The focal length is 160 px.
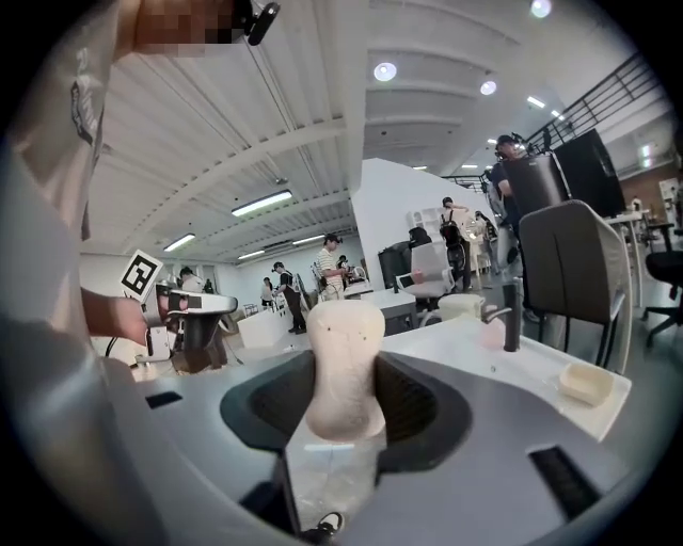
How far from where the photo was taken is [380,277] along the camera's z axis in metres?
2.942

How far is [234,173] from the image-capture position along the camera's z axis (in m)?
1.694

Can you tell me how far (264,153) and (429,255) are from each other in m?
2.328

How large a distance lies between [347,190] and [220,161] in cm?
245.1

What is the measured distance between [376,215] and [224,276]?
202.37 inches

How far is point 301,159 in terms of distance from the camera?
80.86 inches

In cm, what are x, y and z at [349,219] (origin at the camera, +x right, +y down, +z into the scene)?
(11.9, -164.6, 471.4)

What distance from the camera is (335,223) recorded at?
4.686m

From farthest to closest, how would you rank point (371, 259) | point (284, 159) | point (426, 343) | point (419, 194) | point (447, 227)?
point (419, 194) > point (371, 259) > point (447, 227) > point (284, 159) > point (426, 343)

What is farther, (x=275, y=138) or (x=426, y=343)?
(x=275, y=138)

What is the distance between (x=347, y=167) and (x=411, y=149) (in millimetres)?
5476

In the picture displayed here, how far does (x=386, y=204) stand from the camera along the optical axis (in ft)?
11.439

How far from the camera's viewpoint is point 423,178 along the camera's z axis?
3.591m

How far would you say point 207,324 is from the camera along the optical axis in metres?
0.206

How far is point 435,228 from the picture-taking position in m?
3.464

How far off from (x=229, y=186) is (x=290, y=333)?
3.129 metres

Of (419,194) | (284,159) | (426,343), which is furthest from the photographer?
(419,194)

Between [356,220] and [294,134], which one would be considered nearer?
[294,134]

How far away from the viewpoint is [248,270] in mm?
4763

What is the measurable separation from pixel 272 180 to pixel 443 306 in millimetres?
2957

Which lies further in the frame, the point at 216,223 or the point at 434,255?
the point at 216,223

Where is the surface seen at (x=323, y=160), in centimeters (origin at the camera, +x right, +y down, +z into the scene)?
(-33.9, -176.6, 219.4)

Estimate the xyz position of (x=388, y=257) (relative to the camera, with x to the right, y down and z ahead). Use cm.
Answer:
(72.8, -26.6, 263.0)
